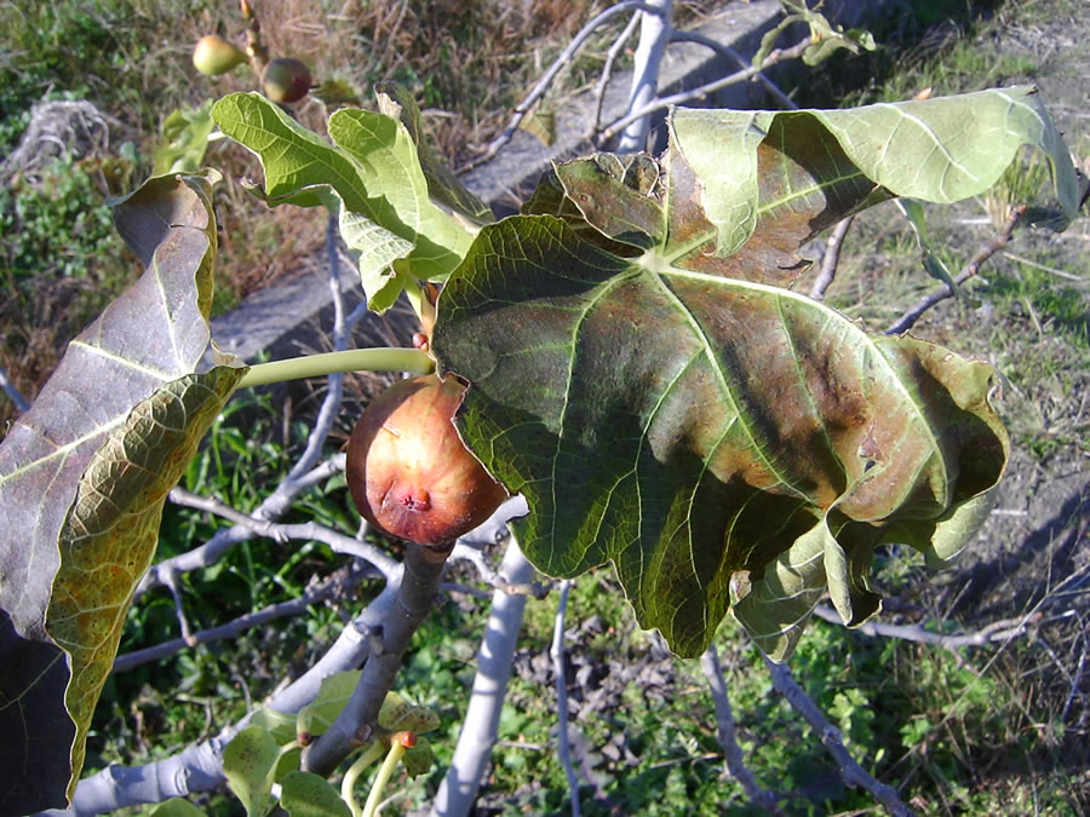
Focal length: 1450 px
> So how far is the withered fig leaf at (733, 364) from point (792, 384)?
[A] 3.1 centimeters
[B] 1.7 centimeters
B
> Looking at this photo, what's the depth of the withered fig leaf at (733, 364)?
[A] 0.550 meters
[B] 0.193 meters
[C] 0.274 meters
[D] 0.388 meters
D
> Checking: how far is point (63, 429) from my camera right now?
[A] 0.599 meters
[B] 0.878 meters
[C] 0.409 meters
C
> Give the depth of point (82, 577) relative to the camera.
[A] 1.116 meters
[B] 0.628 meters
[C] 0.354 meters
C
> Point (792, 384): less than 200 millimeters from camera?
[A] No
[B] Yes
A
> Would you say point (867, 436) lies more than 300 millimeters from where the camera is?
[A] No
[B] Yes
B
